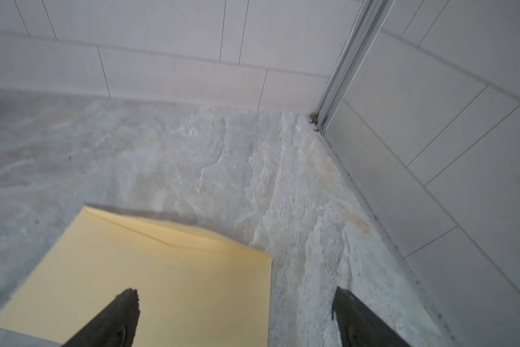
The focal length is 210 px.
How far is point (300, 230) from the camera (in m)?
0.270
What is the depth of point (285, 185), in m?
0.316
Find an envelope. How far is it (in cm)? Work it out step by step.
Position in the image: (199, 277)
Opposite edges: (36, 268), (268, 310)
Span in the image = sqrt((268 - 36)^2 + (310 - 268)^2) = 236 px
Actual span: about 22.2 cm
Depth = focal length * actual span / span in the image = 210 * 22.2 / 236 = 19.8 cm
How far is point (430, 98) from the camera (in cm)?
29.0
